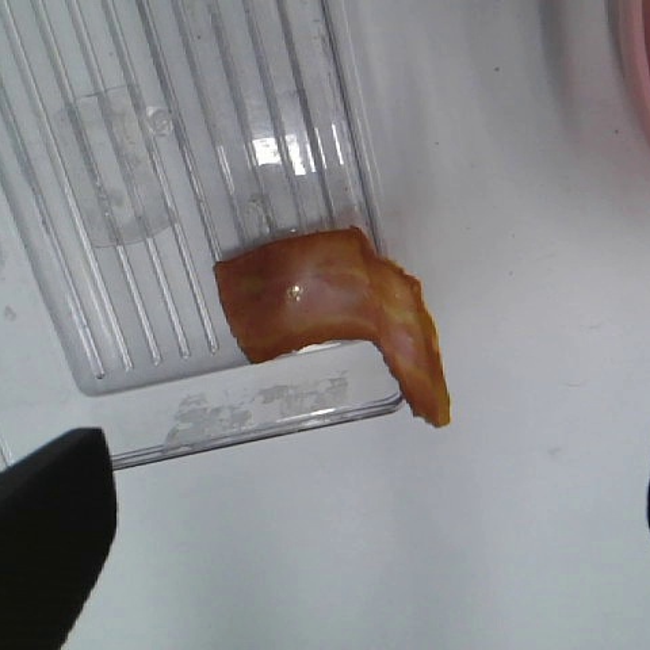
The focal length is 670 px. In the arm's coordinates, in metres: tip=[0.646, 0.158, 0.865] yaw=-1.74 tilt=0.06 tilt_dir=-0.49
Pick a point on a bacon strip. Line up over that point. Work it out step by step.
Bacon strip: pixel (337, 309)
Spot straight below the gripper: (372, 315)
Offset right in the image ≈ -0.011 m
Offset up in the image ≈ -0.012 m
Image right, in the arm's axes = (cos(yaw), sin(yaw)) = (cos(-1.74), sin(-1.74)) = (-0.168, -0.986)
Image up, in the arm's axes = (-sin(yaw), cos(yaw)) = (0.986, -0.168)
Move = offset right * image right + offset up * image up = -0.011 * (-0.168, -0.986) + (-0.012) * (0.986, -0.168) = (-0.010, 0.013) m
Goal = tip + move = (0.646, 0.158) + (-0.010, 0.013) = (0.636, 0.171) m
Distance to move = sqrt((-0.010)^2 + 0.013^2) = 0.016 m
Lined up before moving (within 0.02 m)? 0.016 < 0.02, so yes
